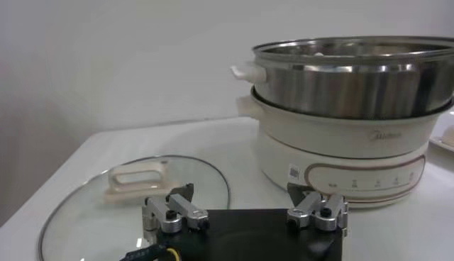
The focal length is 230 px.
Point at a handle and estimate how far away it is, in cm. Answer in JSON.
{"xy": [248, 71], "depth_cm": 33.9}
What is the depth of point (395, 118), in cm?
26.7
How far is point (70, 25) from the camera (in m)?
0.560
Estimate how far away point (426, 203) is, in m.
0.342
